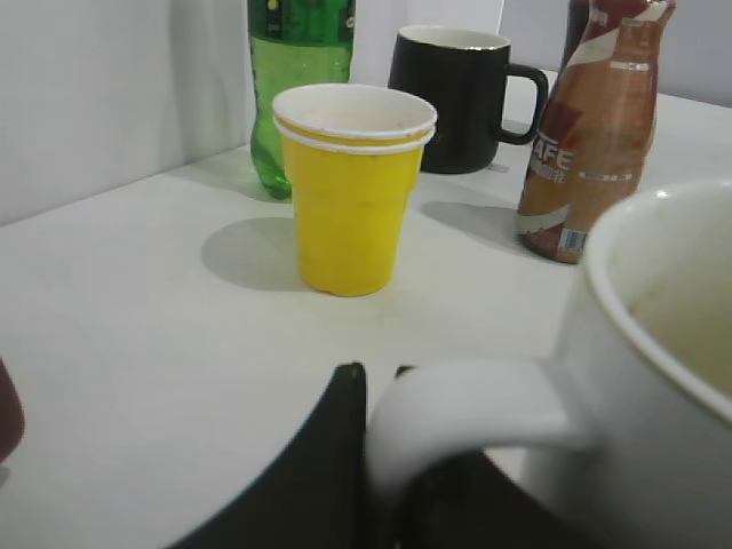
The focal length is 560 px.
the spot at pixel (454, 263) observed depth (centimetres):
30.0
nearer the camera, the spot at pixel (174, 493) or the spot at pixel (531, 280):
spot at pixel (174, 493)
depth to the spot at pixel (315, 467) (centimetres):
7.9
